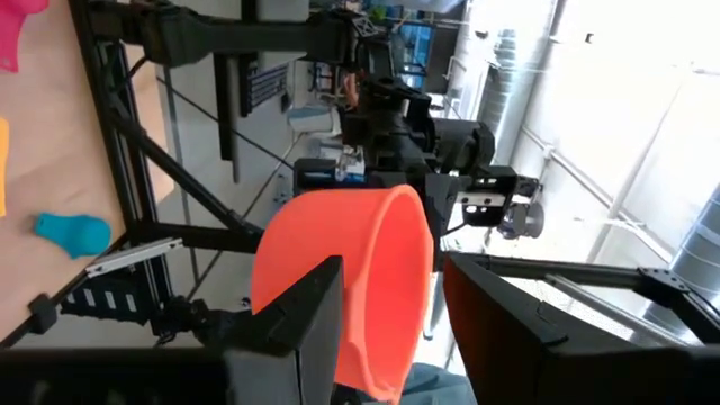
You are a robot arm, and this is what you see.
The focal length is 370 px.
pixel <491, 28> vs pixel <638, 282>, which is further away
Pixel <491, 28>.
Pixel <615, 176> — depth, in m?
2.67 m.
depth from camera for pixel <340, 54>
Give it in m.
0.59 m.
How far off is pixel <525, 84> from whoever took this picture, in m?
3.78 m.
So how far is pixel <638, 282> from pixel <608, 114>, in m?
2.68 m.
Checking: how far is pixel <251, 192> from my camera right now, in m?
3.81 m.
How far into the scene is pixel <608, 114>, counting from the camera, in m?
2.81 m.
